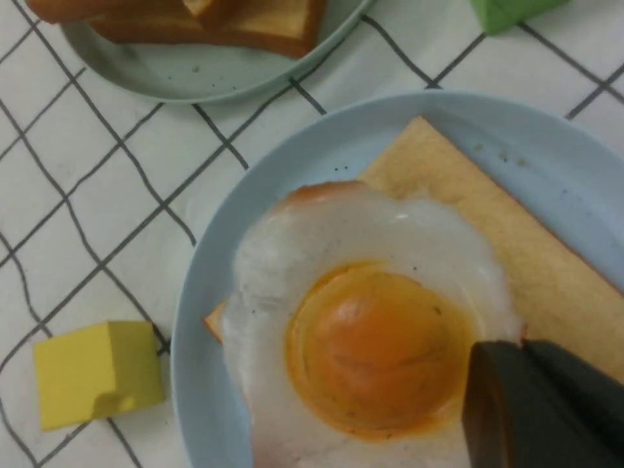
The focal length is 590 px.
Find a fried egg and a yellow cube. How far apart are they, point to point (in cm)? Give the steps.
Fried egg: pixel (365, 303), depth ≈ 12.4 cm
Yellow cube: pixel (97, 363), depth ≈ 24.0 cm
Difference in the image plane ≈ 9.9 cm
Depth difference = 24.0 - 12.4 = 11.6 cm
Total distance = √(difference in the image plane² + depth difference²) = √(9.9² + 11.6²) = 15.3 cm
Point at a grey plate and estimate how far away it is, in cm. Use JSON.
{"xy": [186, 73], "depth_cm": 29.6}
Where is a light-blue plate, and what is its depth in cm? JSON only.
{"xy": [582, 189], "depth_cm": 21.7}
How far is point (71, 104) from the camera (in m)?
0.319
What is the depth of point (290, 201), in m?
0.135
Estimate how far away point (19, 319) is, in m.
0.301
